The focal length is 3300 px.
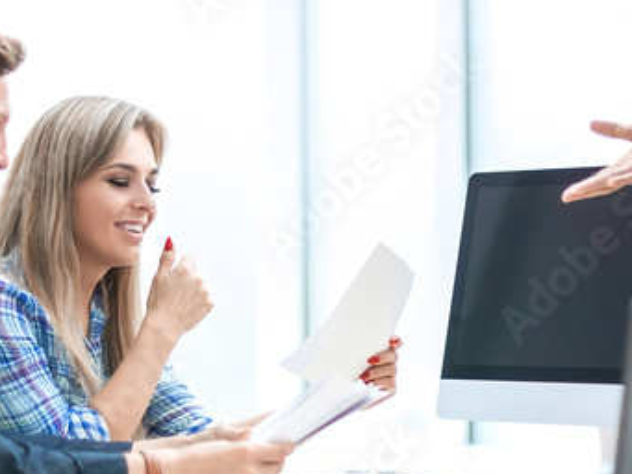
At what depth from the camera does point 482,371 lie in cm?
439

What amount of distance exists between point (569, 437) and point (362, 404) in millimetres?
4881

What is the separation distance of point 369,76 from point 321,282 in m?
1.10

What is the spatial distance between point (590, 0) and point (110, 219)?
12.2 ft

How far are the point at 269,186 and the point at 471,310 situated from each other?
24.2ft

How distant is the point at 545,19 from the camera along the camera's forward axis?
895 centimetres

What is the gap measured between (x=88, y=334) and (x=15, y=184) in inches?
10.2

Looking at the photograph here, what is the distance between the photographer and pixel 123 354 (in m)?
5.19

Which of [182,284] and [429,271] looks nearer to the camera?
[182,284]

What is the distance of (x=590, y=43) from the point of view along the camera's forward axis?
8.54 meters

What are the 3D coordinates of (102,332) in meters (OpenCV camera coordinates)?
(-0.33, 0.15, 5.18)

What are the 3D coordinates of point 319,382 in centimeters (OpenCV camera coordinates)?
(0, 17, 377)

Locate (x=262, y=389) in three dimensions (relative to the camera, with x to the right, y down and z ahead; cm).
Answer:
(-19, 55, 1184)

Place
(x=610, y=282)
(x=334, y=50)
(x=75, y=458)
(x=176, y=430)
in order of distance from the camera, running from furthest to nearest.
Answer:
(x=334, y=50) → (x=176, y=430) → (x=610, y=282) → (x=75, y=458)

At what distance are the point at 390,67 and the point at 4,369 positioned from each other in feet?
20.5

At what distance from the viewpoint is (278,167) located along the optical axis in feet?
38.8

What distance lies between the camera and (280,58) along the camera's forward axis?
1183cm

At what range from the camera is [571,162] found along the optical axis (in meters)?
8.57

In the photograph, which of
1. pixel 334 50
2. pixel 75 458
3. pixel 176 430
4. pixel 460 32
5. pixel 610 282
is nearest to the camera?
pixel 75 458

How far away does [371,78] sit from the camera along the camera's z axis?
35.4 feet

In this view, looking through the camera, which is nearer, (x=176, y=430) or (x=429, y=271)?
(x=176, y=430)

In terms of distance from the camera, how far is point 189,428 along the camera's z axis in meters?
5.15
